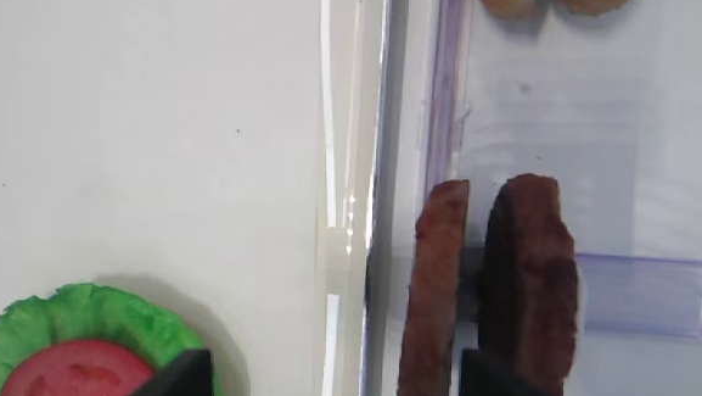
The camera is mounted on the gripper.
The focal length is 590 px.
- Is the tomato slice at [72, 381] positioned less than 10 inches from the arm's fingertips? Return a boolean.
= True
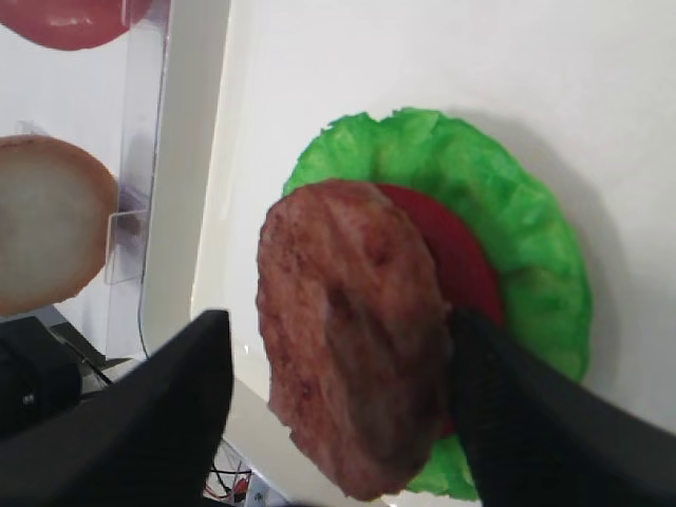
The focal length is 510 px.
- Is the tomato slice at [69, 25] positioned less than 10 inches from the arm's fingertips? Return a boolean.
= True
